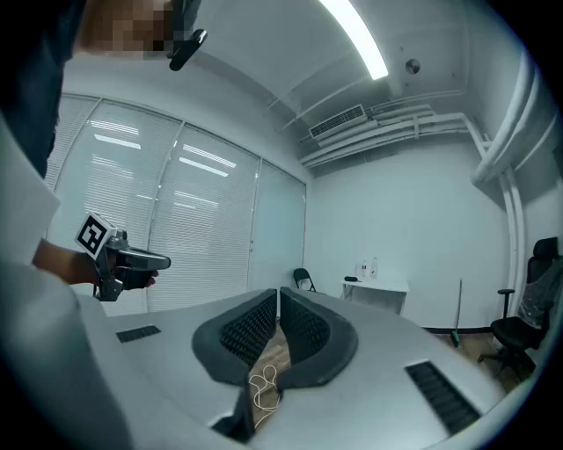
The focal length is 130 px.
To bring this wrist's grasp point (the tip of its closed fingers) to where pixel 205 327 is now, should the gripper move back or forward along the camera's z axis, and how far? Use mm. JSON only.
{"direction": "back", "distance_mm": 46}

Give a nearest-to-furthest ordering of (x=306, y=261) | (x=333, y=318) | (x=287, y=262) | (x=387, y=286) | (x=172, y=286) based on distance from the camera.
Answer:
(x=333, y=318) → (x=172, y=286) → (x=387, y=286) → (x=287, y=262) → (x=306, y=261)

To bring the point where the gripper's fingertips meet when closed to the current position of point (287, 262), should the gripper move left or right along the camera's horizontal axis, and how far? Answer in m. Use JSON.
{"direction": "right", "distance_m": 0.126}

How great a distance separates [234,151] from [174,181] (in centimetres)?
84.4

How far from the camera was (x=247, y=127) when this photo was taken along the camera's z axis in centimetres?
172.3

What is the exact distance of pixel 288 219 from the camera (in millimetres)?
2189

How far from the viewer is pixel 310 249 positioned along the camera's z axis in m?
2.459

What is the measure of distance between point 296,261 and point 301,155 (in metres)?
2.124

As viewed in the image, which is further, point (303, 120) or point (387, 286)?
point (303, 120)

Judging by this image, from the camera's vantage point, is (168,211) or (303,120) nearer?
(168,211)

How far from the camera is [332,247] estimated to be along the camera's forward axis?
2.248m

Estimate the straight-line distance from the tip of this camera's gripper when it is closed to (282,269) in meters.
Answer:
2.044

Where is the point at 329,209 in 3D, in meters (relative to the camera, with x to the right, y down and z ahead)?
(0.945, -0.239, 2.442)

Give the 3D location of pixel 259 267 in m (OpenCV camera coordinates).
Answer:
(-0.270, 0.618, 1.737)

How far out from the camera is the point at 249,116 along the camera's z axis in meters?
1.750

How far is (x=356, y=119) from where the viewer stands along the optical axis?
4.777ft

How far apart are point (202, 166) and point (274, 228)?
4.066 ft

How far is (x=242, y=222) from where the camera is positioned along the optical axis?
161.0 centimetres

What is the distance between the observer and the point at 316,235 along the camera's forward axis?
2.534 m

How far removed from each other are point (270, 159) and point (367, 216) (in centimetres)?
180.5

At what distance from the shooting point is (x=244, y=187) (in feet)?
5.471

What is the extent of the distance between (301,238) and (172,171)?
7.008ft

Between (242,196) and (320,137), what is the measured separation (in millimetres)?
1656

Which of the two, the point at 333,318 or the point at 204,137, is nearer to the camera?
the point at 333,318

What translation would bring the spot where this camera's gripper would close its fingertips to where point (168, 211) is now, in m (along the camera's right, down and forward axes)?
(-1.056, -0.156, 0.945)

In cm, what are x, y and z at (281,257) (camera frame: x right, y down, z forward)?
(3.2, 54.6, 203.1)

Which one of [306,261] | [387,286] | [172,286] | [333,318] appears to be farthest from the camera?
[306,261]
